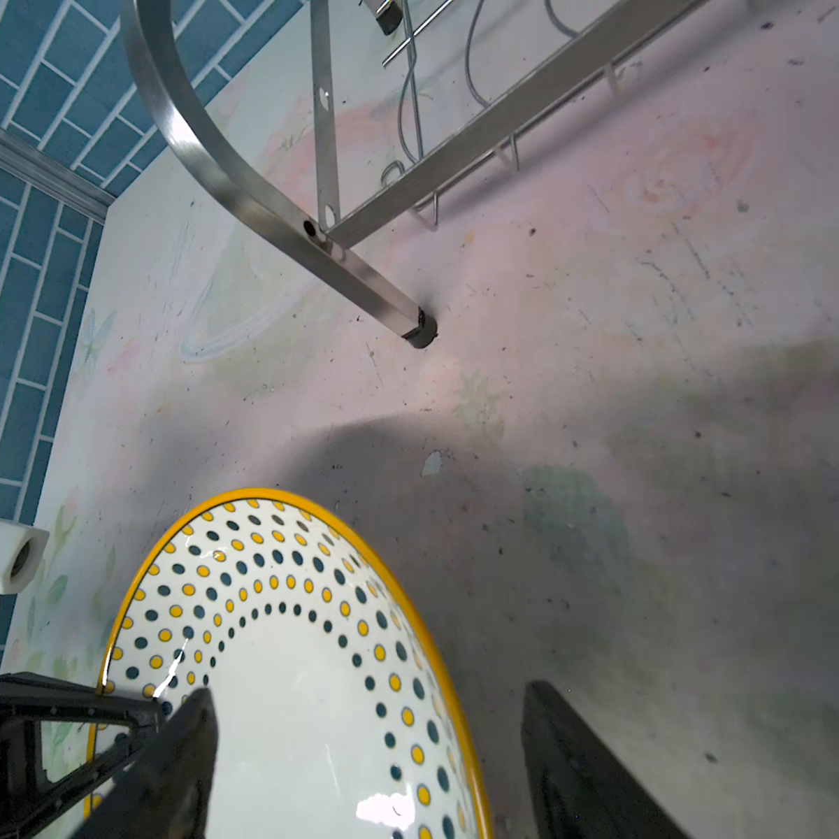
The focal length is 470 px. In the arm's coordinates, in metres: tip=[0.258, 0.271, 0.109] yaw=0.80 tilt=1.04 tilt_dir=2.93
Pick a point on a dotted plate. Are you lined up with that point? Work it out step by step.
Dotted plate: pixel (266, 610)
Going straight down, the gripper lands at: (552, 671)
Gap right in the picture ≈ -0.122 m
Gap up in the picture ≈ 0.019 m
Picture right, in the arm's axes = (cos(yaw), sin(yaw)) = (cos(0.80), sin(0.80)) = (0.697, 0.717)
Picture up, in the arm's axes = (-sin(yaw), cos(yaw)) = (-0.717, 0.697)
Move = gap right * picture right + gap up * picture up = -0.122 * (0.697, 0.717) + 0.019 * (-0.717, 0.697) = (-0.099, -0.074) m
New position = tip + move = (0.258, 0.271) + (-0.099, -0.074) = (0.159, 0.197) m
Distance to move = sqrt((-0.099)^2 + (-0.074)^2) = 0.124 m
Lined up (within 0.02 m)? 0.124 >= 0.02, so no
